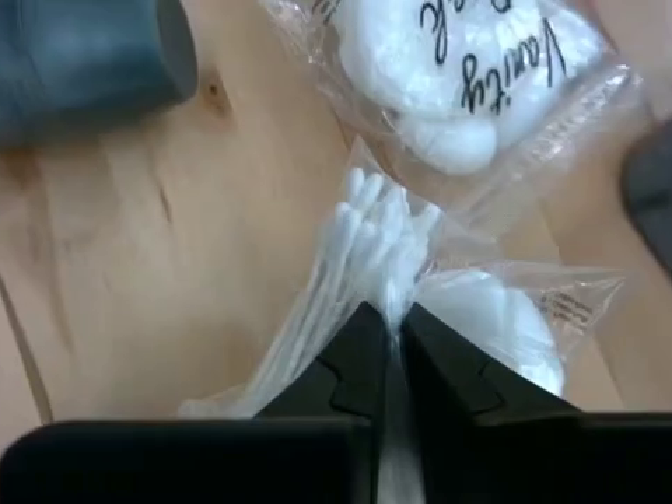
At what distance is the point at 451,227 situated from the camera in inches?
6.04

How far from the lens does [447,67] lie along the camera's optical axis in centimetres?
13.2

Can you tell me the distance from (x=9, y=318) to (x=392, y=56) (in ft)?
0.466

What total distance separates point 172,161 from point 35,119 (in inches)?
1.58

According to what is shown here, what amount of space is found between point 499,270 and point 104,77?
130 mm

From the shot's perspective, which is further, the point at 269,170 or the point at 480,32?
the point at 269,170

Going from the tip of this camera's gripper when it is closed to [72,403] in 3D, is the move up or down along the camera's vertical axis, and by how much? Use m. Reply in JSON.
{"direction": "down", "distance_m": 0.029}

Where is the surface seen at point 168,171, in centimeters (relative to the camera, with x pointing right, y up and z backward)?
(-5.5, 2.7, -15.2)

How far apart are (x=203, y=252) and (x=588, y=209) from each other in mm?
135

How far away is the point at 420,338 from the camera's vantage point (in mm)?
84

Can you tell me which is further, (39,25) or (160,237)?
(160,237)

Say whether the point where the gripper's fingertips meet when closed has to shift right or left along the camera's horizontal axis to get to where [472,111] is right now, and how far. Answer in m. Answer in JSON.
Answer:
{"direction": "right", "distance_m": 0.026}

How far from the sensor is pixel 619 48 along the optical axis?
16.7 cm

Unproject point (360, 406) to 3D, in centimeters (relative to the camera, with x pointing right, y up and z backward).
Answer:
(0.3, -2.1, -6.1)

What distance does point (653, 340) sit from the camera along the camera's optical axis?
0.156m

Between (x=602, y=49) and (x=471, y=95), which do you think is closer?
(x=471, y=95)

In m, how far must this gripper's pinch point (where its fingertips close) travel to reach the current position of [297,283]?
0.050

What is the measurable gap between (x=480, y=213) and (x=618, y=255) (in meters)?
0.053

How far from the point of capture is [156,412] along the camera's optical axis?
14.4 centimetres

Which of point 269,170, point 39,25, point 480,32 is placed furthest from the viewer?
point 269,170

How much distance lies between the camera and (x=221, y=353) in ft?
0.483

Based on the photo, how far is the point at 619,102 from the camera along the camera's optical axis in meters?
0.164

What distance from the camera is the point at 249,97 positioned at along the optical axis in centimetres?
15.6

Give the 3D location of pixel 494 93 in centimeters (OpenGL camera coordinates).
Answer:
(4.8, 4.8, -13.5)

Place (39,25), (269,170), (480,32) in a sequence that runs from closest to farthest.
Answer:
(39,25) → (480,32) → (269,170)

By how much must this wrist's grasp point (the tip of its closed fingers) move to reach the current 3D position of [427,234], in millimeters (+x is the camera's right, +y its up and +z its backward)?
(12, 23, -21)

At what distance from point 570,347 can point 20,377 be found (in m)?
0.178
